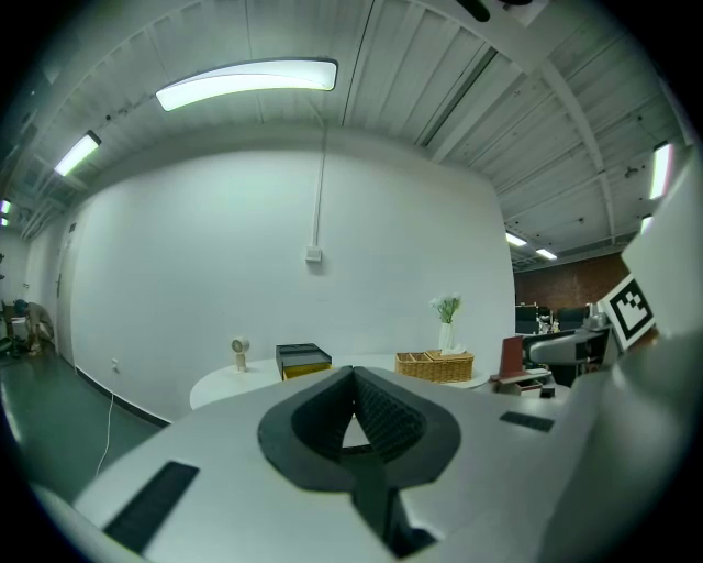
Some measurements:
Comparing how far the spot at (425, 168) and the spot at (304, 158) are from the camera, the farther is the spot at (425, 168).
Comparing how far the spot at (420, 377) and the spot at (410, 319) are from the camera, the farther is the spot at (410, 319).
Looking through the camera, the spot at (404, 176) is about 123.1 centimetres away.
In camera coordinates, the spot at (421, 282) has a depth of 109.7 centimetres.
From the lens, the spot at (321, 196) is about 107.1 centimetres away.
